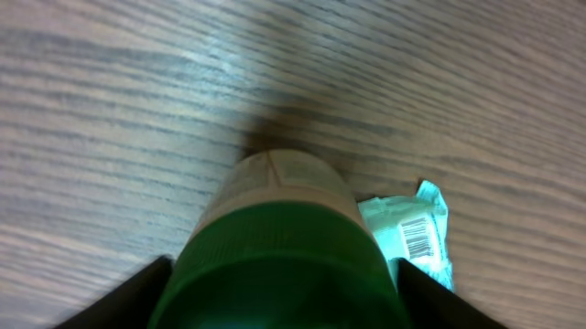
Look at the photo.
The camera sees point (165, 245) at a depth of 6.8 in.
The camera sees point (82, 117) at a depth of 5.7 in.
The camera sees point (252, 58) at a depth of 5.4 in.
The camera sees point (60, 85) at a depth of 5.4 in.
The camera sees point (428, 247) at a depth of 6.1 in.
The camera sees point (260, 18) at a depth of 5.2 in.
